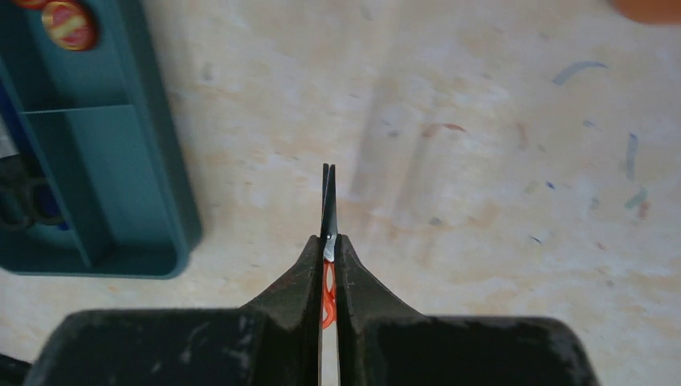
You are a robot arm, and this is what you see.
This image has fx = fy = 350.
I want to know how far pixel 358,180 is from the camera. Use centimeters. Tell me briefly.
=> The z-distance from the camera to pixel 358,180 is 20.3 centimeters.
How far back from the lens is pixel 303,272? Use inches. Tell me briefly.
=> From the viewpoint of this photo, pixel 303,272 is 3.9 inches away.
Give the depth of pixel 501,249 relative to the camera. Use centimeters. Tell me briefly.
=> From the viewpoint of this photo, pixel 501,249 is 20.6 centimeters away.
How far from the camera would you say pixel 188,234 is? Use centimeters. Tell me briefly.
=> The estimated depth of pixel 188,234 from the camera is 21.1 centimeters.
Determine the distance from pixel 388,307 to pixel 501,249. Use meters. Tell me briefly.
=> Straight-line distance, pixel 388,307 to pixel 501,249: 0.156 meters.
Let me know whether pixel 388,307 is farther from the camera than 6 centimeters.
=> Yes.
